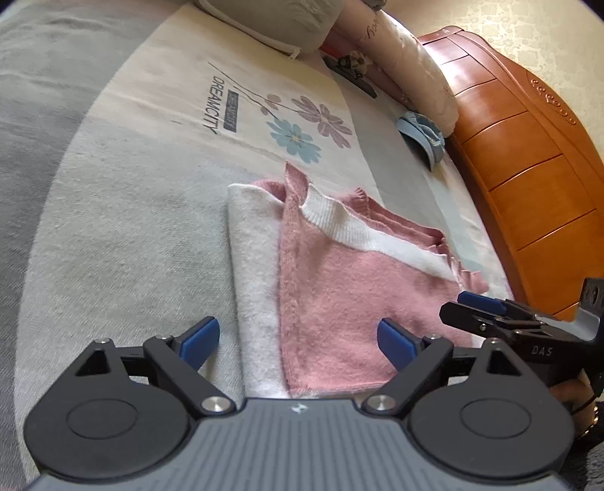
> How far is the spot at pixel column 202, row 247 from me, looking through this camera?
about 17.0cm
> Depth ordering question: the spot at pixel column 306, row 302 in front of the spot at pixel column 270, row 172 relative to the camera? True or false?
true
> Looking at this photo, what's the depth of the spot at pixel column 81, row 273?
about 11.5cm
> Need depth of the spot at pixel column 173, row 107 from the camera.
about 20.6cm
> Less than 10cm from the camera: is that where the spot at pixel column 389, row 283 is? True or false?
false
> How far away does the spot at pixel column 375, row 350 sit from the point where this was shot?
about 20.2cm
